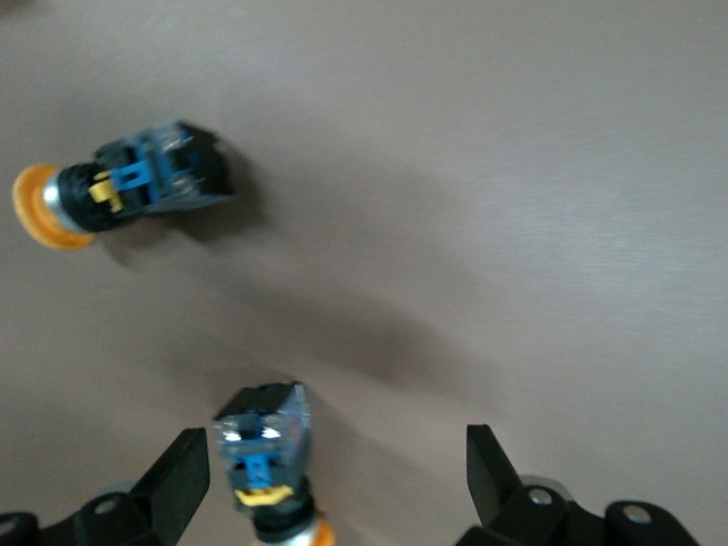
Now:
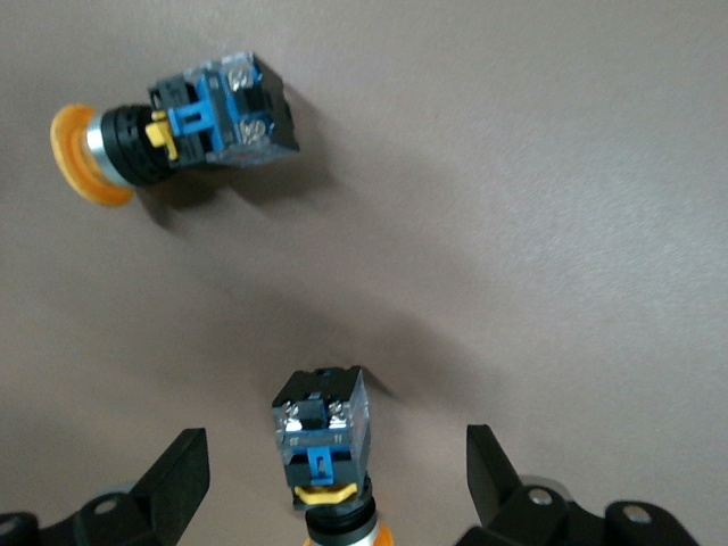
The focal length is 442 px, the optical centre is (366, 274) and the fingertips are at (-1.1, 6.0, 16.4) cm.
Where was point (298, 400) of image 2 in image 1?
[236, 414]
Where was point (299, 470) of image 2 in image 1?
[238, 475]
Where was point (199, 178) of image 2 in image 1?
[148, 221]
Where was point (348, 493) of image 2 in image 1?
[284, 495]
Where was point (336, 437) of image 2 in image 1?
[269, 446]
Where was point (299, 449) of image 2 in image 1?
[237, 457]
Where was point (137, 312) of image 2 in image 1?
[100, 338]
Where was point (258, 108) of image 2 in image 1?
[187, 166]
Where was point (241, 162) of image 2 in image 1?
[180, 208]
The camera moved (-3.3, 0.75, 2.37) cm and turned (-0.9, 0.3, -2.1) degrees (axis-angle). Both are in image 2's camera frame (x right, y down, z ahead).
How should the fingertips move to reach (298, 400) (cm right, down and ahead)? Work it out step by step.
Same point in image 1: (236, 414)
Lens distortion: small
Corrected for the turn = (236, 414) rotated by (0.9, -0.3, 2.1) degrees = (229, 402)
Parallax in x = 229 - 298 = -69 px
Pixels from centre = 229 - 366 = -137 px
Depth = (focal length * move right - pixels from centre * move ahead) / parallax = (442 * (-3.3) - (-137) * 2.37) / (-69) = (-1458.6 - (-324.69)) / (-69) = -1133.91 / (-69) = 16.4 cm
Right of the camera = (x - centre x) * depth / focal length = (298 - 366) * 16.4 / 442 = -2.5 cm
Down from the camera = (y - centre y) * depth / focal length = (400 - 274) * 16.4 / 442 = 4.7 cm
Offset = (right, down, depth) - fingertips = (-2.5, 4.7, 16.4) - (-1.1, 6.0, 16.4) = (-1.4, -1.3, 0.0) cm
Between the fingers? maybe
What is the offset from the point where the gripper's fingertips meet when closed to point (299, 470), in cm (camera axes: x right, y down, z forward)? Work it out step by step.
Same point in image 1: (238, 475)
Lens distortion: small
Corrected for the turn = (238, 475) rotated by (0.9, -0.3, 2.1) degrees = (229, 462)
Parallax in x = 229 - 299 = -70 px
Pixels from centre = 229 - 366 = -137 px
Depth = (focal length * move right - pixels from centre * move ahead) / parallax = (442 * (-3.3) - (-137) * 2.37) / (-70) = (-1458.6 - (-324.69)) / (-70) = -1133.91 / (-70) = 16.2 cm
Right of the camera = (x - centre x) * depth / focal length = (299 - 366) * 16.2 / 442 = -2.5 cm
Down from the camera = (y - centre y) * depth / focal length = (470 - 274) * 16.2 / 442 = 7.2 cm
Offset = (right, down, depth) - fingertips = (-2.5, 7.2, 16.2) - (-1.1, 6.0, 16.4) = (-1.4, 1.2, -0.2) cm
Between the fingers? maybe
